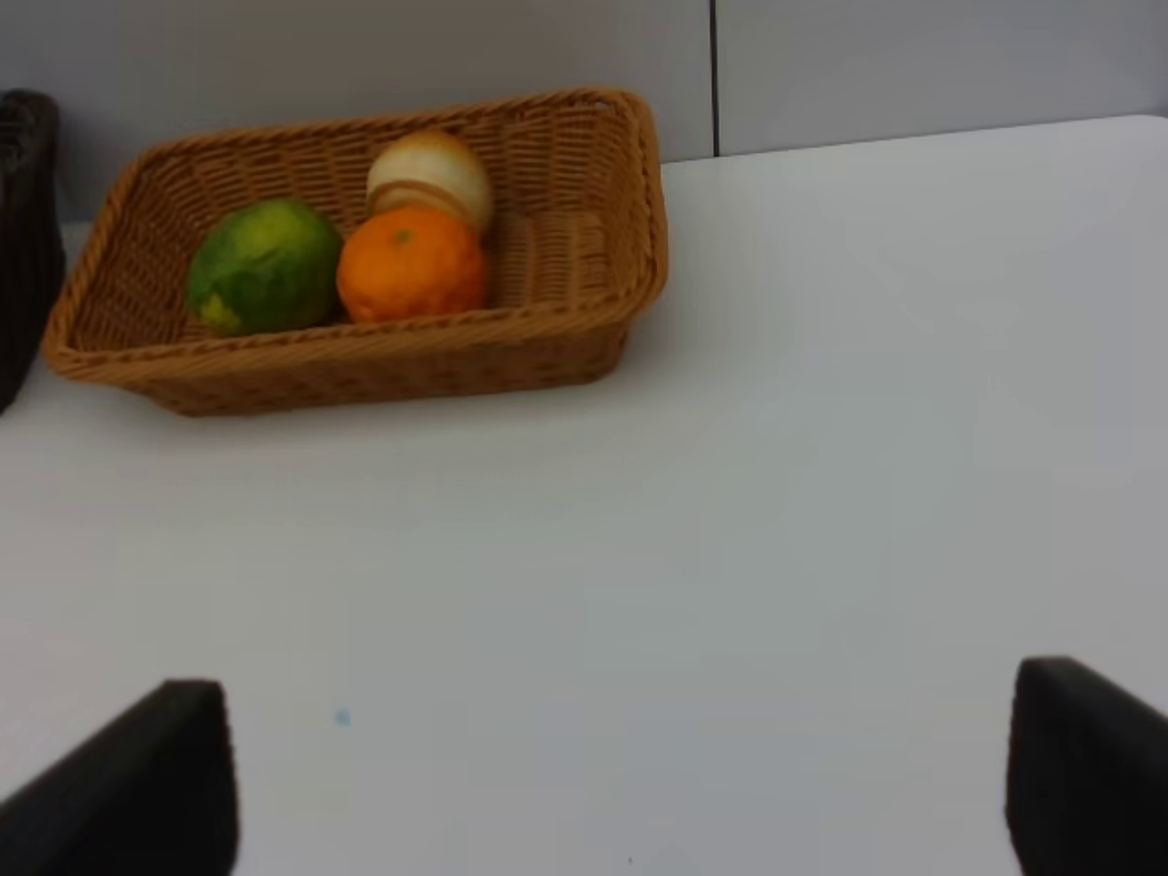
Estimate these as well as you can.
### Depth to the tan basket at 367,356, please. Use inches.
19.4in

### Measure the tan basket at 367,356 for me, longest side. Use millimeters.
297mm

